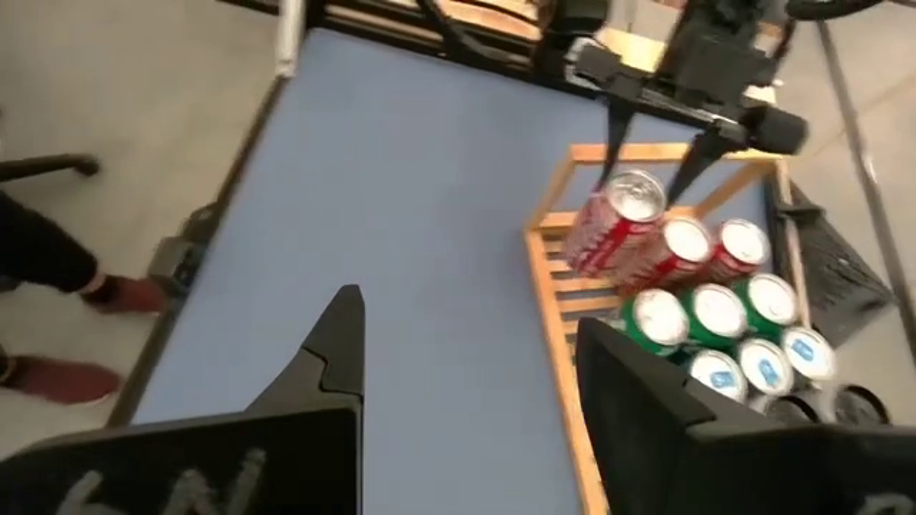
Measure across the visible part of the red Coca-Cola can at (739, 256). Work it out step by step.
Physical span ~ 4.9 cm
Opposite edges: (715, 246), (760, 265)
Span in the image = sqrt((760 - 715)**2 + (265 - 246)**2) = 49 px
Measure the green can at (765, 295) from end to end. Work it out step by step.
Physical span ~ 6.3 cm
Opposite edges: (757, 273), (780, 331)
Span in the image = sqrt((780 - 757)**2 + (331 - 273)**2) = 62 px
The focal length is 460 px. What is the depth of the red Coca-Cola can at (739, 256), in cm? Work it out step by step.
Depth = focal length * physical span / span in the image = 460 * 4.9 / 49 = 46.0 cm
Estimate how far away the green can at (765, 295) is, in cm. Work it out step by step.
Depth = focal length * physical span / span in the image = 460 * 6.3 / 62 = 46.7 cm
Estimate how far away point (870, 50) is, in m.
2.410
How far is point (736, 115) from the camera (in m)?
0.361
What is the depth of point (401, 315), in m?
0.530
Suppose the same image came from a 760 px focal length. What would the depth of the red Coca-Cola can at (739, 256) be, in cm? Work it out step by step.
Depth = focal length * physical span / span in the image = 760 * 4.9 / 49 = 76.0 cm
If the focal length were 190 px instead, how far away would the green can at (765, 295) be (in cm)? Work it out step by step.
Depth = focal length * physical span / span in the image = 190 * 6.3 / 62 = 19.3 cm
